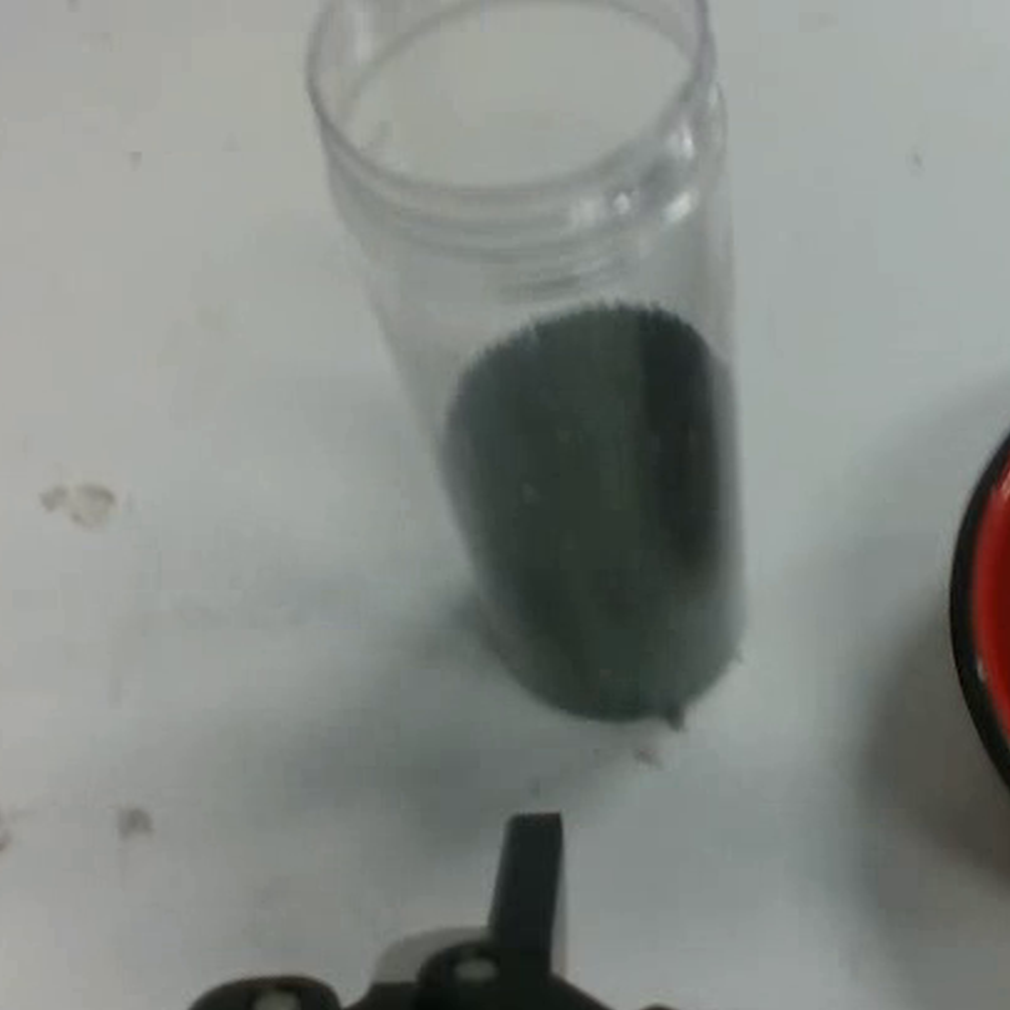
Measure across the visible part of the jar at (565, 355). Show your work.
True size: about 6.1 cm
Edges: (393, 362), (731, 349)
Apparent size = sqrt((731 - 393)^2 + (362 - 349)^2) = 338 px
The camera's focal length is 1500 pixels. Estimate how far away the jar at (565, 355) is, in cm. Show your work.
Depth = focal length * true size / apparent size = 1500 * 6.1 / 338 = 27.1 cm
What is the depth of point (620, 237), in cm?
22.5
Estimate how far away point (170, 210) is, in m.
0.458
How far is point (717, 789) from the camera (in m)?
0.357
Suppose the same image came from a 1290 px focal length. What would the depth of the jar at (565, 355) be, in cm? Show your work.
Depth = focal length * true size / apparent size = 1290 * 6.1 / 338 = 23.3 cm
